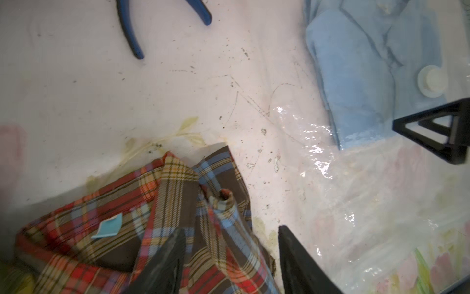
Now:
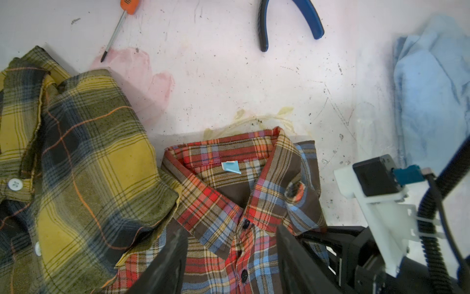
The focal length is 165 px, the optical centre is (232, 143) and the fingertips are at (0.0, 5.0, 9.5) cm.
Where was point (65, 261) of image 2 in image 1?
out of view
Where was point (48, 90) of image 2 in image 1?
out of view
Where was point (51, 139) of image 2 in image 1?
out of view
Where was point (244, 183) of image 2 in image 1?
[134, 238]
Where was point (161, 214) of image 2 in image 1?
out of view
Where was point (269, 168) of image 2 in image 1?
[155, 212]
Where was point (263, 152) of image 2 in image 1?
[152, 191]
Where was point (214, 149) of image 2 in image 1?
[91, 207]
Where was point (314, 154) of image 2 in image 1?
[229, 163]
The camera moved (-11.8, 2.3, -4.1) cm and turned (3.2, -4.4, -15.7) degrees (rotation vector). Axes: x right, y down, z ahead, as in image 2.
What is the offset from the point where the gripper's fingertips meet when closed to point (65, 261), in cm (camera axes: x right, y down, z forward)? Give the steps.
Same point in image 1: out of view, so can't triangulate
Depth ≈ 15.7 cm
Right of the camera ≈ -16.0 cm
Down from the camera ≈ 10.6 cm
Offset = (right, down, depth) - fingertips = (-16.0, 10.6, 15.7) - (0.0, 5.0, 9.5) = (-16.0, 5.6, 6.2) cm
Between the fingers? no
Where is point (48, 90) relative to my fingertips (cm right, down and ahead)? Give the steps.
Same point in image 1: out of view, so can't triangulate
Depth ≈ 18.0 cm
Right of the camera ≈ -20.2 cm
Down from the camera ≈ -5.4 cm
Offset = (right, down, depth) - fingertips = (-20.2, -5.4, 18.0) - (0.0, 5.0, 9.5) = (-20.2, -10.4, 8.5) cm
Between the fingers? no
